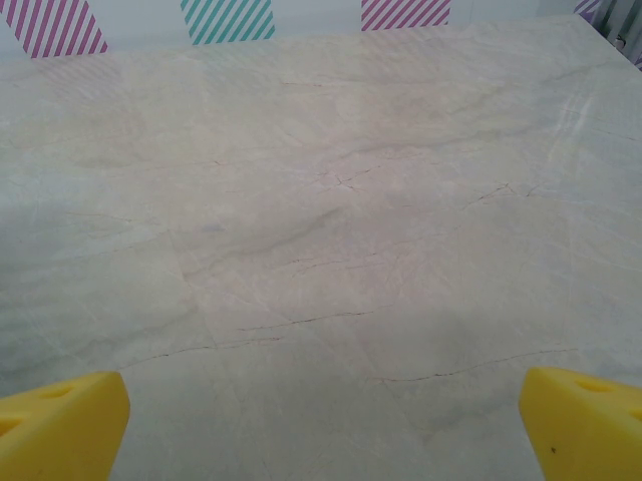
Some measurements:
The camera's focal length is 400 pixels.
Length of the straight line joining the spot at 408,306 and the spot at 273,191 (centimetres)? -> About 11.0 centimetres, straight-line.
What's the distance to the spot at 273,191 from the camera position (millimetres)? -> 244 millimetres, roughly.
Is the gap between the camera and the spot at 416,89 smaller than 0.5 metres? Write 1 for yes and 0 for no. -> 1
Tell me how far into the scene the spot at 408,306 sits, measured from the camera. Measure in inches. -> Estimated at 7.3 inches.
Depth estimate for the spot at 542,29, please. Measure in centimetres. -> 35.7 centimetres or so.
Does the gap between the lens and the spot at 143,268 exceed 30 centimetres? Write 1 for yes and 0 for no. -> 0
